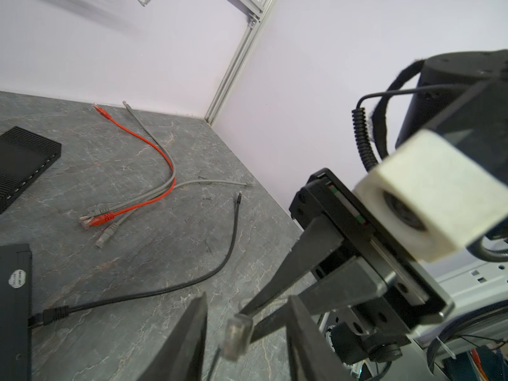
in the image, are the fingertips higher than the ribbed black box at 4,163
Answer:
no
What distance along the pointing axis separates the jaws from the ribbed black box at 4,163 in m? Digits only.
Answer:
0.229
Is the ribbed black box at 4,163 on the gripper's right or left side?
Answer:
left
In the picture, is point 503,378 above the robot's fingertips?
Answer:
no
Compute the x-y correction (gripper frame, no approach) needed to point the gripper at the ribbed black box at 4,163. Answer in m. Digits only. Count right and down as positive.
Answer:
-0.334, 0.020
